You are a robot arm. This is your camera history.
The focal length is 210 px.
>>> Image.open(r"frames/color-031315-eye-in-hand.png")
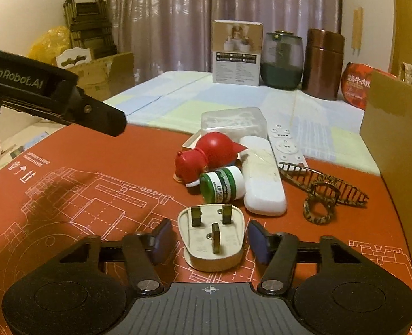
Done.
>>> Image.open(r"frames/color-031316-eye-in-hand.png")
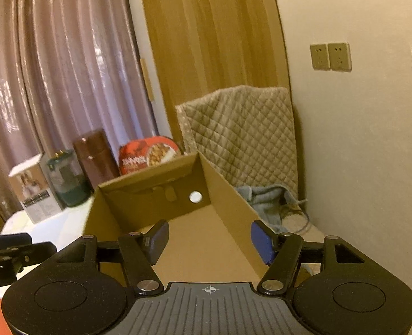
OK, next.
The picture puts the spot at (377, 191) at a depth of 49.3 cm.
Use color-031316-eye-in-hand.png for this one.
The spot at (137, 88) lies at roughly 129.6 cm from the camera.
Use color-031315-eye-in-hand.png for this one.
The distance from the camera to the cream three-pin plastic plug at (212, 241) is 13.2 cm.
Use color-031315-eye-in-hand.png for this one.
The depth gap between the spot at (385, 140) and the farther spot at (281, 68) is 27.8 cm.
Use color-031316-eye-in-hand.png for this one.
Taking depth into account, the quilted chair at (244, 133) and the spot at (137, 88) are 93.4 cm apart.
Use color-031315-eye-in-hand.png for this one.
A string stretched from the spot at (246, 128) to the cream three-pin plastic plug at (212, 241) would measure 16.7 cm.
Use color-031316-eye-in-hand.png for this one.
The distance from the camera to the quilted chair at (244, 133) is 69.2 cm.
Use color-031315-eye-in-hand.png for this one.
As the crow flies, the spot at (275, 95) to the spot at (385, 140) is 30.5 cm.
